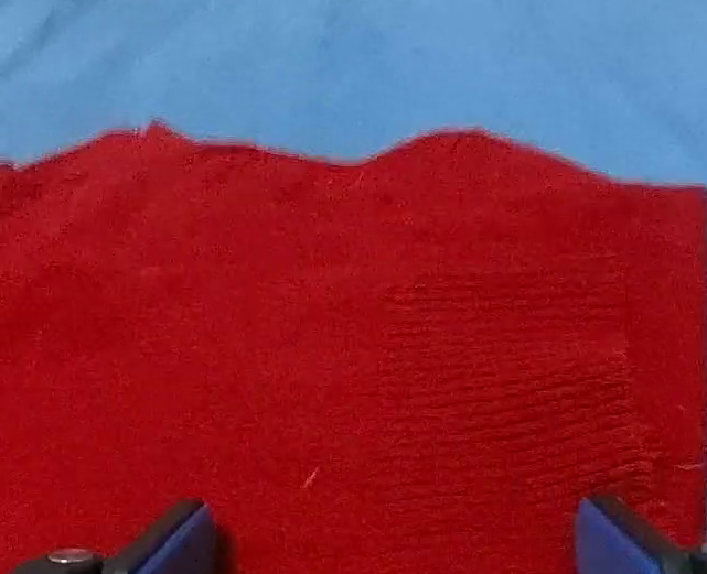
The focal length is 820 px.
Which is farther out, the point at (446, 447) or the point at (51, 388)? Reply in plain English.
Answer: The point at (51, 388) is deeper.
How far is the point at (497, 391) from me, looking through this camera? Reply in plain English.
Answer: 16.5 cm from the camera.
What distance separates the point at (481, 281) from the camera? Reply in plain English.
Answer: Approximately 18.8 cm.
Does the point at (571, 242) lie farther from the camera than the point at (260, 542)? Answer yes or no.
Answer: Yes.
what is distance between the point at (481, 548) and the point at (497, 391)
Reply in plain English.
Answer: Close to 3.7 cm.
What depth does the camera see the point at (481, 548) at? Reply in plain English.
Answer: Roughly 13.9 cm.
Can you measure the point at (446, 447) to the point at (571, 242)? Reply in plain English.
Answer: Roughly 7.1 cm.
